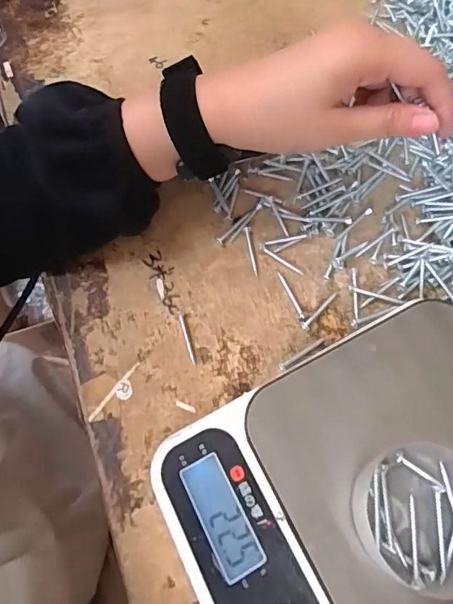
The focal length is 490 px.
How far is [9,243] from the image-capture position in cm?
31.1

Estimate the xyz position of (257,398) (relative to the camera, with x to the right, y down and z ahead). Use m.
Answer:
(0.015, 0.045, 0.263)

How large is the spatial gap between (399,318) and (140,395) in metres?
0.154

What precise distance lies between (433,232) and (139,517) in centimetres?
25.1

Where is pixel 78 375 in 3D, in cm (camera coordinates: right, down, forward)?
(-9.1, 4.0, 30.0)

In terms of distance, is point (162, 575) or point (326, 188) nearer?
point (162, 575)

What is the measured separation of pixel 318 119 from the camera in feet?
0.799

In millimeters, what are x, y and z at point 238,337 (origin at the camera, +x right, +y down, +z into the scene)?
(6, 17, 309)

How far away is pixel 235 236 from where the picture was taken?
1.083 feet

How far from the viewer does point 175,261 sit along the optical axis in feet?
1.066

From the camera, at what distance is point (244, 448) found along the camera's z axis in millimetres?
269

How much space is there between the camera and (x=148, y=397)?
29.5 centimetres

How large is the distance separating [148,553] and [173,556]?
0.013m

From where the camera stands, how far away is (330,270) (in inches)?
12.62

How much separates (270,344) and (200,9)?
12.33 inches

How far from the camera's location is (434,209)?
33.4 centimetres

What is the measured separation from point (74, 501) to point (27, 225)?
0.738 ft

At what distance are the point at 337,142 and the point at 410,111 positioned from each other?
0.041m

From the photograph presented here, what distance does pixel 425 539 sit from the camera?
0.240 meters
